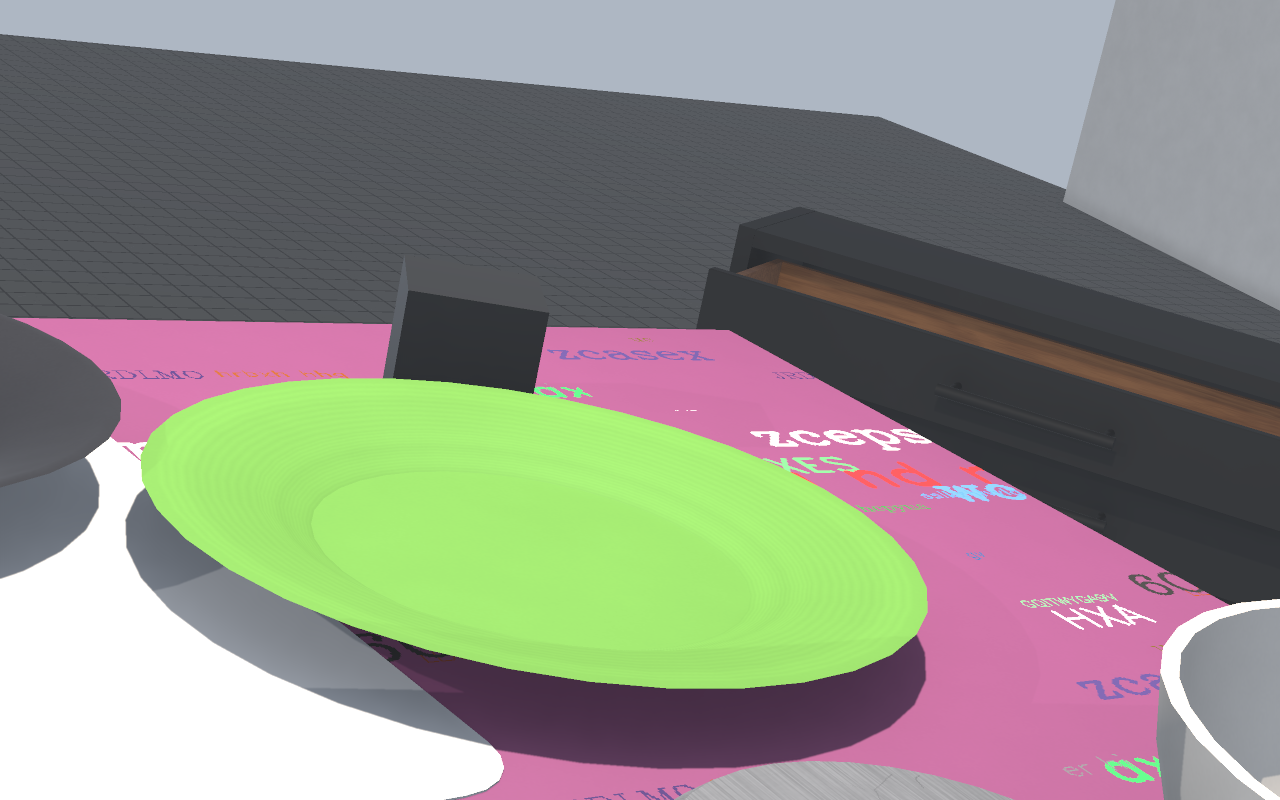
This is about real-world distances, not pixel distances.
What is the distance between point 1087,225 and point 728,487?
506.6 centimetres

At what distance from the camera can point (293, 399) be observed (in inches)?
20.33

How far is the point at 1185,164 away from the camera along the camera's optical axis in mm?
5253

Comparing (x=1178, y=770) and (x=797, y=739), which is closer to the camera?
(x=1178, y=770)

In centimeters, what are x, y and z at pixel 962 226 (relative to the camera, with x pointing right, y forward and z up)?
(74.8, 509.6, 40.2)

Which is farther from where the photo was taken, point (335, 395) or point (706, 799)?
point (335, 395)

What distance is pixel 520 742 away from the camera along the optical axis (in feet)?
1.31

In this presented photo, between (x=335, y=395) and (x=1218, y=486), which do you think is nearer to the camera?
(x=335, y=395)

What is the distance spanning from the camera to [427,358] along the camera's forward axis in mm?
551

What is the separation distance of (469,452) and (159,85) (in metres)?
4.42

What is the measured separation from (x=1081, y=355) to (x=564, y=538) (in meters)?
1.60

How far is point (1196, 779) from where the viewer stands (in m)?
0.33

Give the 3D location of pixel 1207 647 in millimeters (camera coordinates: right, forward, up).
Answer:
(97, 374, -42)

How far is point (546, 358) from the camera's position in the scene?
642 millimetres

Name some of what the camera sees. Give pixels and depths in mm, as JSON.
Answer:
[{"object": "cube", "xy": [466, 326], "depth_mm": 549}]

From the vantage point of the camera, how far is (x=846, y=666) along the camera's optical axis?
0.43 m

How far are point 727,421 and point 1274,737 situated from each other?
0.819 ft

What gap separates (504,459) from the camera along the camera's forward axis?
1.728 feet
